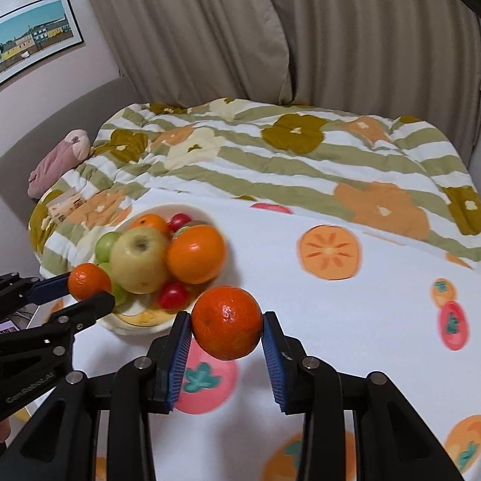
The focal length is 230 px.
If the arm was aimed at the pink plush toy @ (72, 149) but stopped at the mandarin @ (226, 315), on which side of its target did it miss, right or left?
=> right
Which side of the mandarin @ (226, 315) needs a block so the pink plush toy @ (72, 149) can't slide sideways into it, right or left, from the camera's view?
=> left
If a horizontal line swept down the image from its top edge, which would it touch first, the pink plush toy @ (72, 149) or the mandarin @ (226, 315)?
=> the pink plush toy
